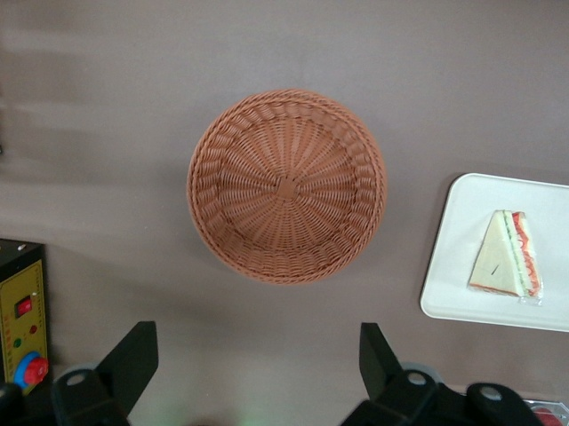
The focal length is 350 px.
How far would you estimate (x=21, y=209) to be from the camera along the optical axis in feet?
1.86

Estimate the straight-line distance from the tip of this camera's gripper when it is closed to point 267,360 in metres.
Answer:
0.54

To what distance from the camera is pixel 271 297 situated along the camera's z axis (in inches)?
24.28

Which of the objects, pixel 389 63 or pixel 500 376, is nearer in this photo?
pixel 389 63

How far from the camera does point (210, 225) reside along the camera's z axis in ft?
1.75

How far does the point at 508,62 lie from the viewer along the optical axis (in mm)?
513

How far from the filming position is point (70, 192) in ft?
1.84

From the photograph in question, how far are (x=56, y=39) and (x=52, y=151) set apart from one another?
0.539 feet

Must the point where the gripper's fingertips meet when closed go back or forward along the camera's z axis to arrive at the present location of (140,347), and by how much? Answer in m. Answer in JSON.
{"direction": "back", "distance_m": 0.032}

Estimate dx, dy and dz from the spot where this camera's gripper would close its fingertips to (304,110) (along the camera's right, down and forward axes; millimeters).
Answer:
(37, -207, 331)

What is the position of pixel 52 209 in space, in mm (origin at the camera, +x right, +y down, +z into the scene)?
(-388, -13, 568)

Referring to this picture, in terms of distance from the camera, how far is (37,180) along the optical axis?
0.56 m

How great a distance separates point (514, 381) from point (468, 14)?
0.67 metres

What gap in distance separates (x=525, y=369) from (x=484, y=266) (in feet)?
0.88

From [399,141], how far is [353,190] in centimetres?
10.6

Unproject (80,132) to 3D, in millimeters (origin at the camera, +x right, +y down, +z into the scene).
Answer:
(-322, -133, 535)

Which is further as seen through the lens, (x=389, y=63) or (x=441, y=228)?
(x=441, y=228)

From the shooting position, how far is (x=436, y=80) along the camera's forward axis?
1.703 feet

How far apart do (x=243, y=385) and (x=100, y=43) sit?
25.00 inches

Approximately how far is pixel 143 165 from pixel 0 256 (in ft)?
0.81

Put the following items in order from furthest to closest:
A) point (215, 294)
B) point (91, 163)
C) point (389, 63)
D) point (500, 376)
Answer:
1. point (500, 376)
2. point (215, 294)
3. point (91, 163)
4. point (389, 63)

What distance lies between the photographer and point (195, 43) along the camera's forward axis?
0.50 m

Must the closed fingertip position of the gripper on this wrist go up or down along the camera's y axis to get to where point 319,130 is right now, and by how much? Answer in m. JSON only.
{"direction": "up", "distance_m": 0.185}

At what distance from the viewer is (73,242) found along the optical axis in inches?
23.01

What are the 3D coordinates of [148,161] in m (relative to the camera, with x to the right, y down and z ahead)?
(-0.220, -0.089, 0.548)

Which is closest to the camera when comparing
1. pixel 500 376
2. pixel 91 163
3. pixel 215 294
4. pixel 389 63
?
pixel 389 63
